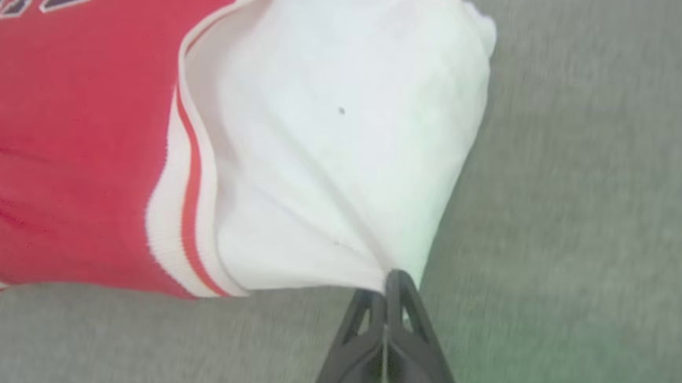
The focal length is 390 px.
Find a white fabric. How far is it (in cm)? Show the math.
Location: (336, 74)
Edges: (212, 144), (485, 92)
Apparent span = √((485 − 212)² + (144 − 92)²) = 278 px
Actual span ≈ 10.4 cm
Distance from the camera = focal length × actual span ÷ apparent span = 390 × 10.4 ÷ 278 = 14.6 cm
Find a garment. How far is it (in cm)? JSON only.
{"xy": [106, 144], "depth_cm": 14.9}
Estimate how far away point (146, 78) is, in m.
0.158
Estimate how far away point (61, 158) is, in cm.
14.8
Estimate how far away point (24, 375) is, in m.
0.158
